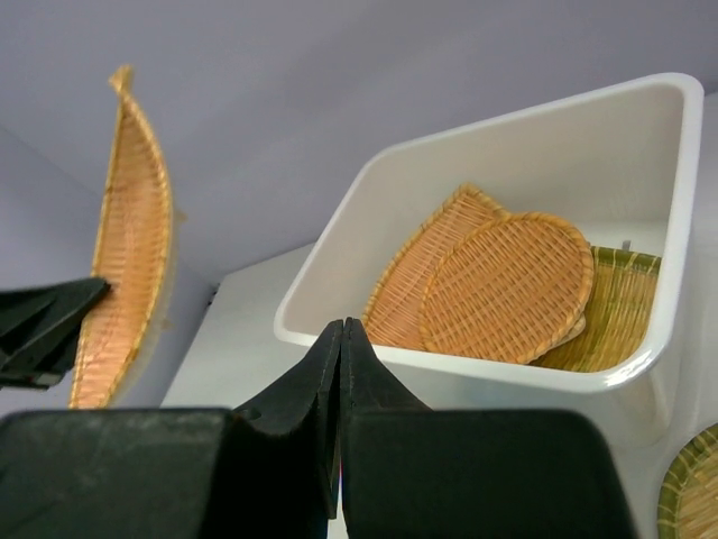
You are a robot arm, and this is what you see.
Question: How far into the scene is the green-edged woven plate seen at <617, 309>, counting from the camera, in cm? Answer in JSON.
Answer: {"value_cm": 36.3}

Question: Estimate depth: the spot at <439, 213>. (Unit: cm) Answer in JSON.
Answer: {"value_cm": 51.2}

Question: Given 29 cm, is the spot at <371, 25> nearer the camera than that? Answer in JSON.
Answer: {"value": false}

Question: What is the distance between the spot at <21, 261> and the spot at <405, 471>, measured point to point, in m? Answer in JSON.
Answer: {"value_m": 0.938}

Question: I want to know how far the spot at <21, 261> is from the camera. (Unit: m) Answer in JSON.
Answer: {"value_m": 0.759}

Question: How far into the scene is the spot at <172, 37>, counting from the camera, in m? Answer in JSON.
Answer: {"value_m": 0.615}

